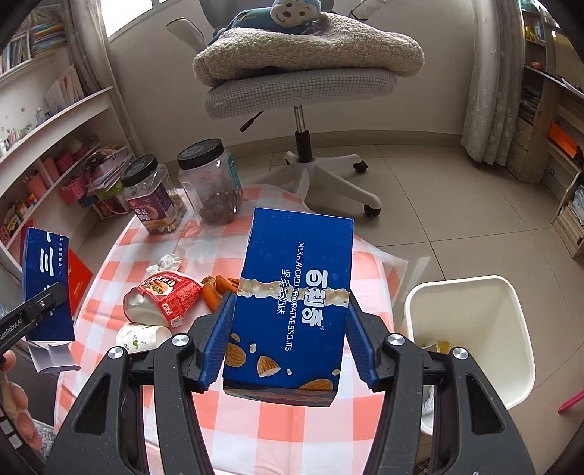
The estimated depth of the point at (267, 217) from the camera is 121 millimetres.
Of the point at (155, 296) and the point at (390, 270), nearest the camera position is the point at (155, 296).
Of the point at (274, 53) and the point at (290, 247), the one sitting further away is the point at (274, 53).
